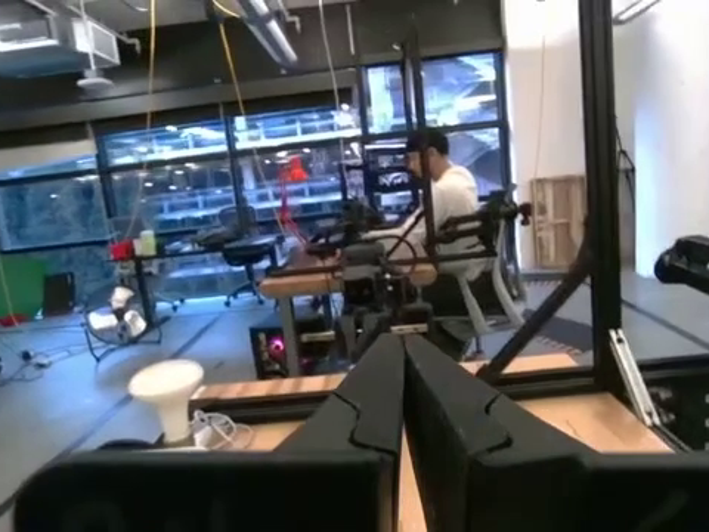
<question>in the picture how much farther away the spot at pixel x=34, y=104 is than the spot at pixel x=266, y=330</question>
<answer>~6.6 ft.</answer>
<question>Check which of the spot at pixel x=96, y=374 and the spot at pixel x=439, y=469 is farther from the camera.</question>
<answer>The spot at pixel x=96, y=374.</answer>
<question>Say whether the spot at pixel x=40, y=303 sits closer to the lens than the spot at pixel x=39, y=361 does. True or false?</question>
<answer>False.</answer>
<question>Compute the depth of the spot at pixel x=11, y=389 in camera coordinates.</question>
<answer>~11.1 ft.</answer>
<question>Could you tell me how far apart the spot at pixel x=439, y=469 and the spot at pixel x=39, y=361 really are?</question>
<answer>~14.8 ft.</answer>
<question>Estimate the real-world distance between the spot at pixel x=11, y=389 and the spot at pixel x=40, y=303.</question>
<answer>~5.1 ft.</answer>
